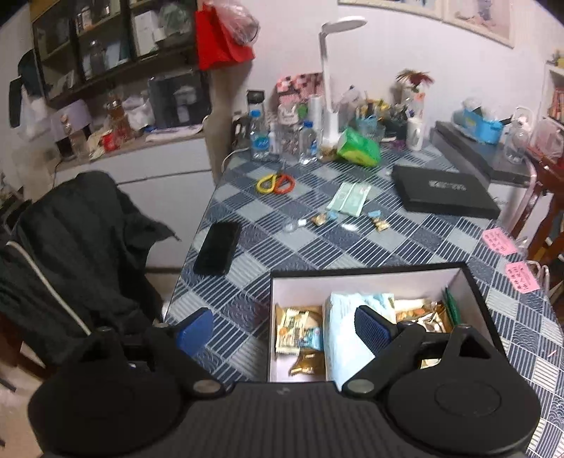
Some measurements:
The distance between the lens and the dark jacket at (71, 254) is 38.6 centimeters.
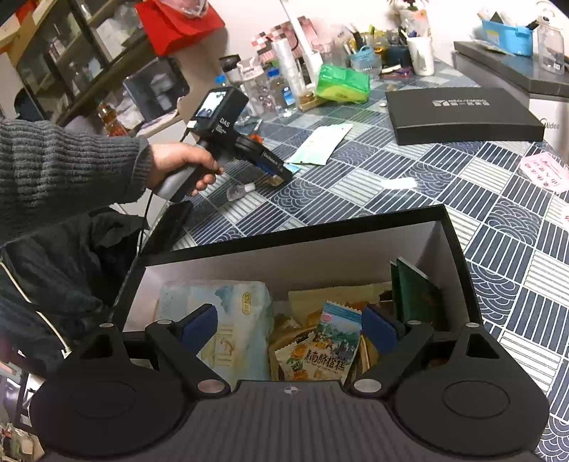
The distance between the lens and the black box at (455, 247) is 16.1 centimeters.
